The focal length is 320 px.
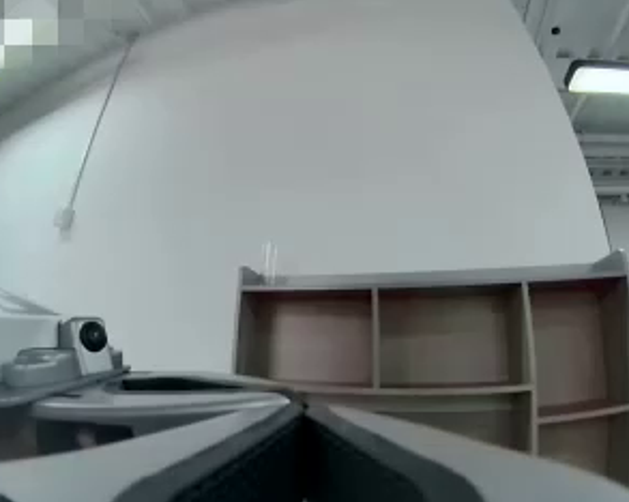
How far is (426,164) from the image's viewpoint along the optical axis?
0.88 meters

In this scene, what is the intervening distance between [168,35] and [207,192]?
115.7 cm

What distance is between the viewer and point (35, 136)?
158.8 centimetres

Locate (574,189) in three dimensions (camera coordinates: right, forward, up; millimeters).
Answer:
(717, 751, 170)

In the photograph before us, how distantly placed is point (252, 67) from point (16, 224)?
4.796ft

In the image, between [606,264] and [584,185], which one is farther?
[584,185]

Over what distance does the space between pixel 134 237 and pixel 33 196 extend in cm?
91.4

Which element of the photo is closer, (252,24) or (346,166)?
(346,166)

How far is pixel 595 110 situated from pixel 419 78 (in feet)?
7.10

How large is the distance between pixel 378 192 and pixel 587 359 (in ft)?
2.24

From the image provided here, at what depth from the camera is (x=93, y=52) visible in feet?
5.51

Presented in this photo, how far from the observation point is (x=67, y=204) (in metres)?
1.26

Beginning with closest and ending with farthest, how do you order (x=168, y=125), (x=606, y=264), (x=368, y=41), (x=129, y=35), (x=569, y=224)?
(x=606, y=264)
(x=569, y=224)
(x=368, y=41)
(x=168, y=125)
(x=129, y=35)

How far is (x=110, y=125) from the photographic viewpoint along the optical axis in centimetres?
134.6

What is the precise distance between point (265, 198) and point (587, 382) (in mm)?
990

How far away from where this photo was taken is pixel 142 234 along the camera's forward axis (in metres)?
1.06

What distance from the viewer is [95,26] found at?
1508 mm

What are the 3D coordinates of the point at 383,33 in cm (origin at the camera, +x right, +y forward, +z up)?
(26.1, 109.3, 83.3)

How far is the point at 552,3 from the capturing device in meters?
1.29

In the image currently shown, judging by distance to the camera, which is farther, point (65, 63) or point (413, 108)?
point (65, 63)

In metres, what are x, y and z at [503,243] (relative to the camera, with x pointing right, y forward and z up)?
(0.482, 0.761, 0.019)

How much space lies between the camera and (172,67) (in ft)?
4.46

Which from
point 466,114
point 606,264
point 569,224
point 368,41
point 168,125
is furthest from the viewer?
point 168,125
